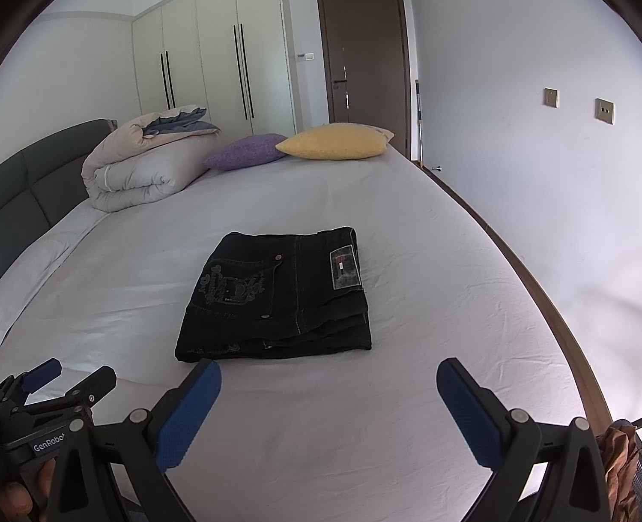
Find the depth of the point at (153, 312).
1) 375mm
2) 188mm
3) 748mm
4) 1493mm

1

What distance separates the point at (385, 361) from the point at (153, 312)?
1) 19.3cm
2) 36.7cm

2

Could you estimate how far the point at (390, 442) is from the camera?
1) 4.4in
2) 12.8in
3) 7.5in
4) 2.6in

3

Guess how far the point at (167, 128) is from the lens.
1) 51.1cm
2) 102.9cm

2

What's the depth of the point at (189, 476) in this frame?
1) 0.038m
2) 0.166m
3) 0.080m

2

